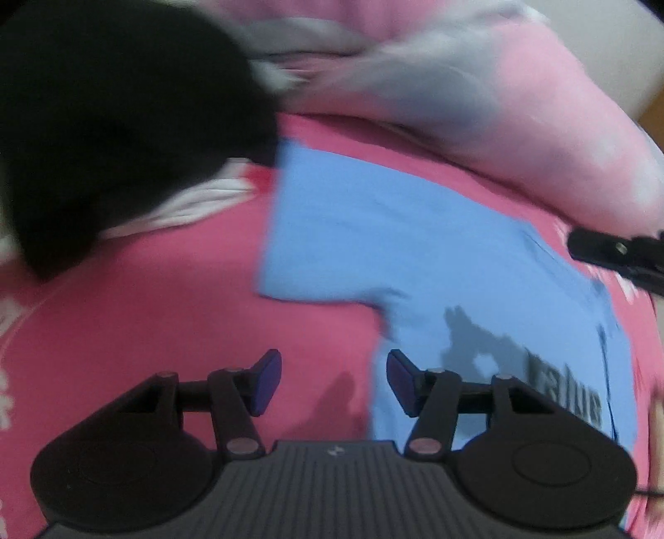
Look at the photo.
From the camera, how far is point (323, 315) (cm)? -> 22.6 cm
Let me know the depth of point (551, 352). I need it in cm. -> 28.3 cm
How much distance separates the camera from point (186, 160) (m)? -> 0.203 m
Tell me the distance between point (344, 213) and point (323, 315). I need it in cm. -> 10.4 cm
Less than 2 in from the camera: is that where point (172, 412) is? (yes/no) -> no
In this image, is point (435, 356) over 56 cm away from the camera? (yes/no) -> no
